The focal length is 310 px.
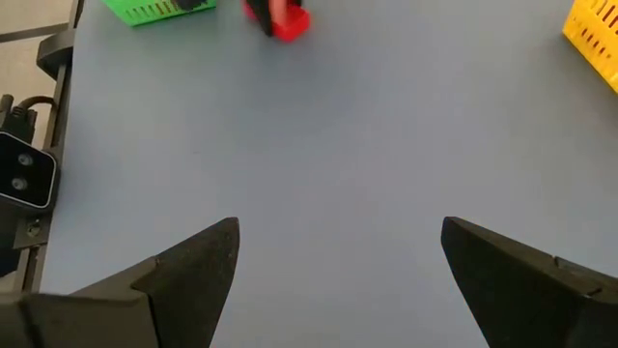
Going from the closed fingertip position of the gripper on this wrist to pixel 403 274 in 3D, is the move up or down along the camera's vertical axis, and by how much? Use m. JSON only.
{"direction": "down", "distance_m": 0.040}

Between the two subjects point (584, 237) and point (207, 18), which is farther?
point (207, 18)

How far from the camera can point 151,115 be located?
0.249 m

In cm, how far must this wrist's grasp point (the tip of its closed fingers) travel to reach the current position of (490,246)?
4.6

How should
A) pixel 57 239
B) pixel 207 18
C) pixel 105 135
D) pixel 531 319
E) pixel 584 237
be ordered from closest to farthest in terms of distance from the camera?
pixel 531 319
pixel 584 237
pixel 57 239
pixel 105 135
pixel 207 18

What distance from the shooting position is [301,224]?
20.1 centimetres

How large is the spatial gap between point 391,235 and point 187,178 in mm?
145

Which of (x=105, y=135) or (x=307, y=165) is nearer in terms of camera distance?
(x=307, y=165)

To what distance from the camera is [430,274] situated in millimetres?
183

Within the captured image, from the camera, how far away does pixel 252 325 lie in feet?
0.585

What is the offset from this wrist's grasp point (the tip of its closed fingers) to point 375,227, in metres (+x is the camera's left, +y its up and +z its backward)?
(-0.031, -0.014, -0.088)

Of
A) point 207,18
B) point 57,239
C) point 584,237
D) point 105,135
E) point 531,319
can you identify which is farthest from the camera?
point 207,18

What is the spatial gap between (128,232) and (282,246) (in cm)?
10.5

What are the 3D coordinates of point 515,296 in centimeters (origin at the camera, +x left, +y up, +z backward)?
(-4.9, -2.8, -7.3)

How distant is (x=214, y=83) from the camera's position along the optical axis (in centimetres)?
25.8

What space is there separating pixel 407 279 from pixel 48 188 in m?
0.248

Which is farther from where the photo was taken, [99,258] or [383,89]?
[383,89]

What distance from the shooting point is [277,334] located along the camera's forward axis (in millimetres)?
175

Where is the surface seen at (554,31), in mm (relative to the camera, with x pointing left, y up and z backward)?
(-202, 119, -254)

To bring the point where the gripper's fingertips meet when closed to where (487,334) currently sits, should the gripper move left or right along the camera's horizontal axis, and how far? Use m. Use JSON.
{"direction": "right", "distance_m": 0.038}

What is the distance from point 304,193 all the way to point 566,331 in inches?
6.30

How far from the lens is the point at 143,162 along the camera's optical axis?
0.755 feet

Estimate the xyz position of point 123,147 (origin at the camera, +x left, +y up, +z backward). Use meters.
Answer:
(0.143, 0.022, -0.237)

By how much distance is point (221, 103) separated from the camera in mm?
248

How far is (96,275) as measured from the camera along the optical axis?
0.646 ft

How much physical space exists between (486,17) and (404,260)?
0.225 meters

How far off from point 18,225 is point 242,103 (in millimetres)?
176
